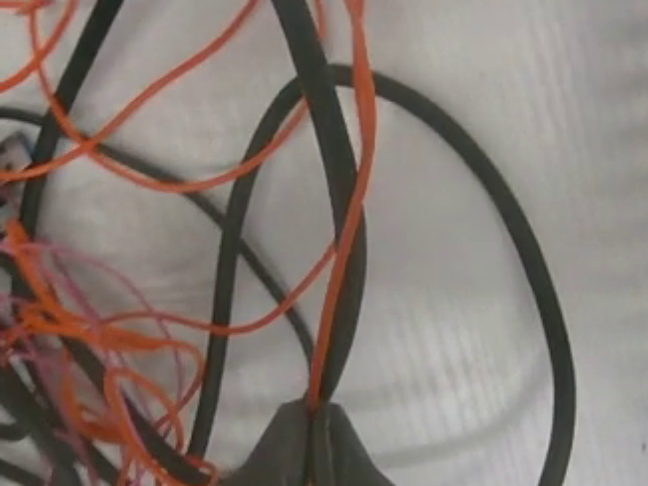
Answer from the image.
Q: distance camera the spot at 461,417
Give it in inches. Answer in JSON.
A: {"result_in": 8.3}
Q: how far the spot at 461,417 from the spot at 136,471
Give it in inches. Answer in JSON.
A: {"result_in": 3.6}
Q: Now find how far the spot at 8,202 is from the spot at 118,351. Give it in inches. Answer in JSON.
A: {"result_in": 2.0}
